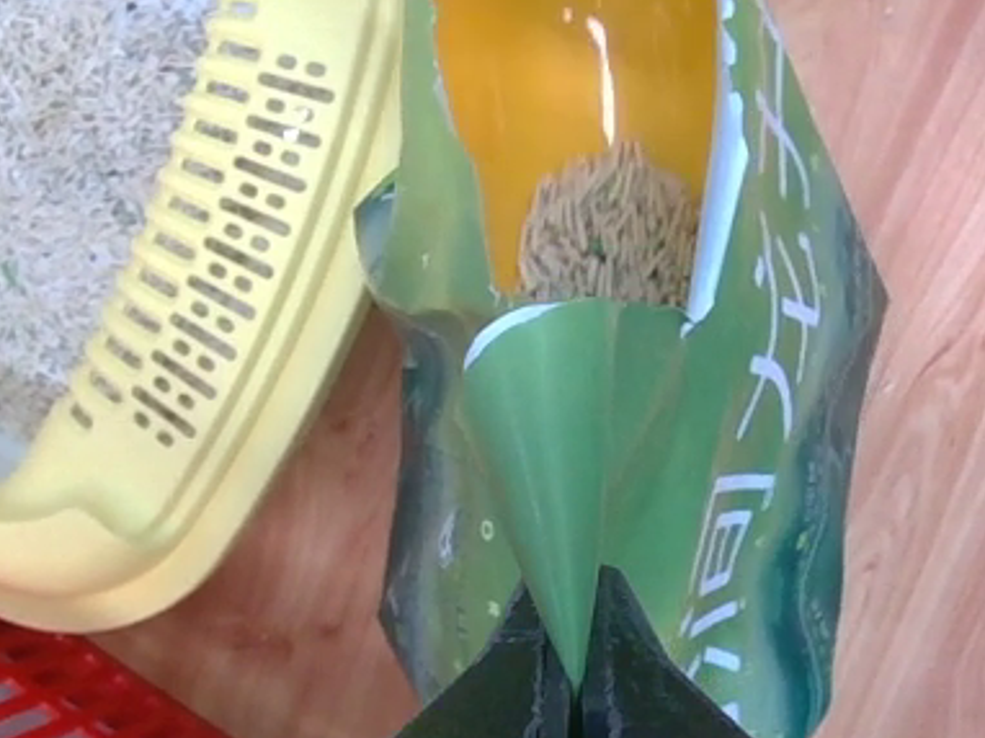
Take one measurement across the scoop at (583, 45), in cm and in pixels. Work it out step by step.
True size ≈ 4.5 cm
Edges: (440, 62), (717, 31)
Size in the image = sqrt((717 - 440)^2 + (62 - 31)^2) = 279 px
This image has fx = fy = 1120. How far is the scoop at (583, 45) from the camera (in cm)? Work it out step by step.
Depth = focal length * true size / size in the image = 1120 * 4.5 / 279 = 18.1 cm
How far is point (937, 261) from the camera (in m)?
0.386
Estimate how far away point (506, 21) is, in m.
0.180
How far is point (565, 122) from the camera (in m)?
0.181
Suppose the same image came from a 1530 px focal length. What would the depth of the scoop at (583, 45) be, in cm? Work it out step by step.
Depth = focal length * true size / size in the image = 1530 * 4.5 / 279 = 24.7 cm
